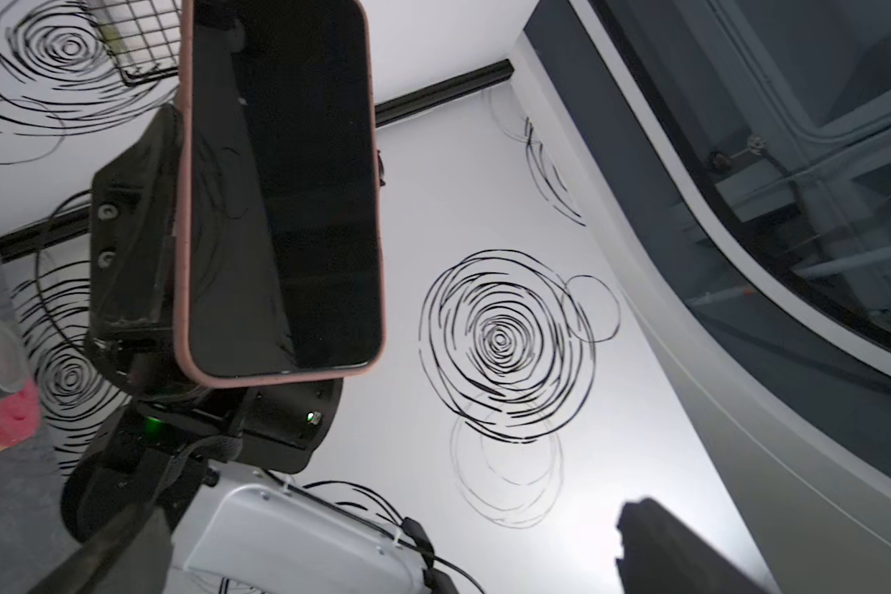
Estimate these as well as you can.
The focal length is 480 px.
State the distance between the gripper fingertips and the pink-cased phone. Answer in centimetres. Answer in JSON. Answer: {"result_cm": 8.0}
